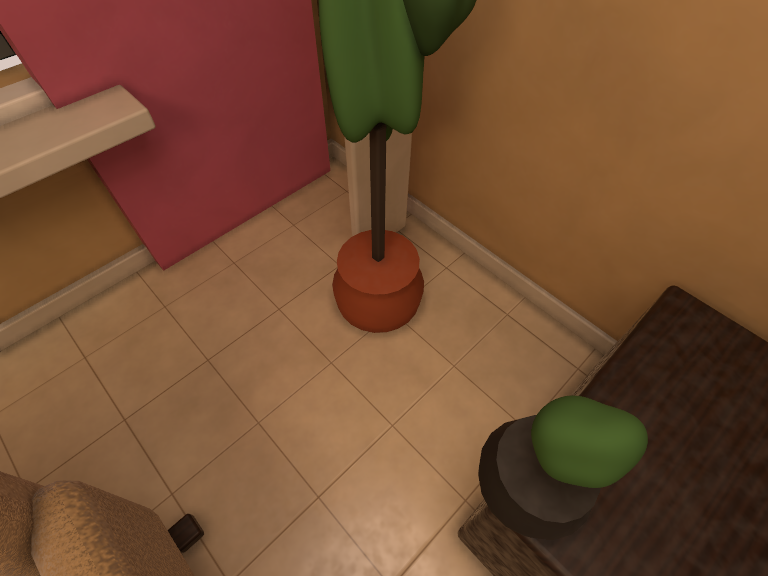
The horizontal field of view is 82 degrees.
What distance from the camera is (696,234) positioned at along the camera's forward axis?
48.54 inches

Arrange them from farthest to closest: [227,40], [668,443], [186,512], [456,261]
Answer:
[456,261]
[227,40]
[186,512]
[668,443]

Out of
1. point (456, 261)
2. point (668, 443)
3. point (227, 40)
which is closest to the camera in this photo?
point (668, 443)

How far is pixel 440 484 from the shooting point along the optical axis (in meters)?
1.488

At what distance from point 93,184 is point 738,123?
6.494 feet

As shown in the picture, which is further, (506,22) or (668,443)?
(506,22)

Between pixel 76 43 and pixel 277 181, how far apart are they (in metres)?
0.969

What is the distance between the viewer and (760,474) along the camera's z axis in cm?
99.2

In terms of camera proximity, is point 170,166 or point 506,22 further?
point 170,166

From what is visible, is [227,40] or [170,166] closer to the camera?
[227,40]

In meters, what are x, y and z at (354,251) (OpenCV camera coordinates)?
(-0.113, -0.140, 1.711)

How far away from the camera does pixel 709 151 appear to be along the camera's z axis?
109.1cm

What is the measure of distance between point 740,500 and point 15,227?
222.8cm

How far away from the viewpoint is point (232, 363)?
1.732 m

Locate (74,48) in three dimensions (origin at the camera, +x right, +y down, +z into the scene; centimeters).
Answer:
(-88.3, -68.3, 127.0)

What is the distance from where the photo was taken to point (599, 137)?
1.277 meters

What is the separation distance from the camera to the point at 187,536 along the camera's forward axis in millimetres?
1351

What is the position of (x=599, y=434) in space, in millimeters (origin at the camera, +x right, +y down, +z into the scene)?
(308, 210, 637)

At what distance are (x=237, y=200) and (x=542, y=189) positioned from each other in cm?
132.1

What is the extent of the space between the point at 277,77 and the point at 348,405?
132.7cm

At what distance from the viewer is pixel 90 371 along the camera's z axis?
1.708 meters

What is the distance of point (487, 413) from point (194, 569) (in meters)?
1.066

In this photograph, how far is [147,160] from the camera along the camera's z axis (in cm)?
162.4
